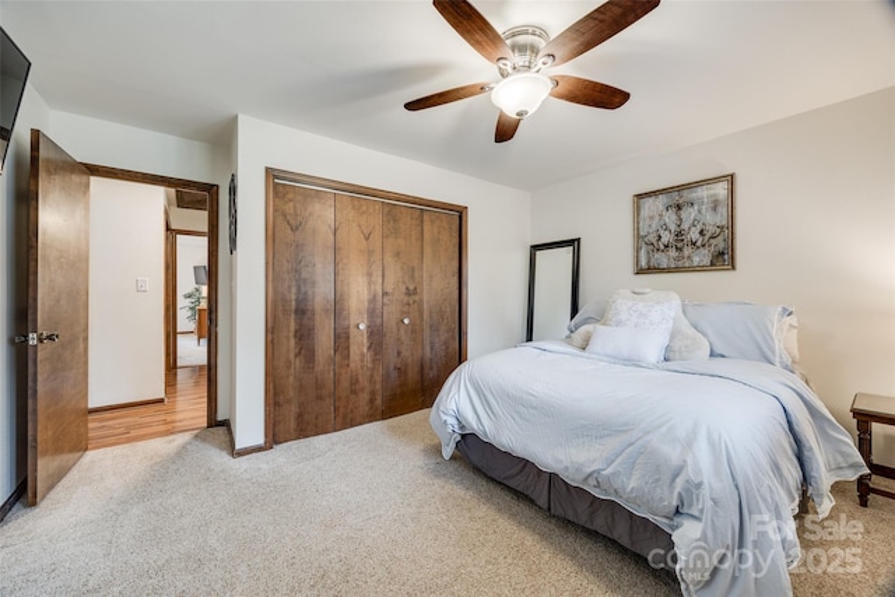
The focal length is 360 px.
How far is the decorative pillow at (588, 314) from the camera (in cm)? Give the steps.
Opposite edges: (569, 332), (608, 300)
Real span ≈ 43.1 cm
Apparent span = √((608 − 569)² + (332 − 300)²) = 50 px
Distance from the camera = focal length × real span ÷ apparent span = 360 × 43.1 ÷ 50 = 310.3 cm
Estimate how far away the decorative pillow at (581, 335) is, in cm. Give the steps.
Opposite edges: (592, 323), (581, 350)
Real span ≈ 21.3 cm
Apparent span = √((592 − 581)² + (350 − 323)²) = 29 px
Distance from the camera = focal length × real span ÷ apparent span = 360 × 21.3 ÷ 29 = 264.4 cm
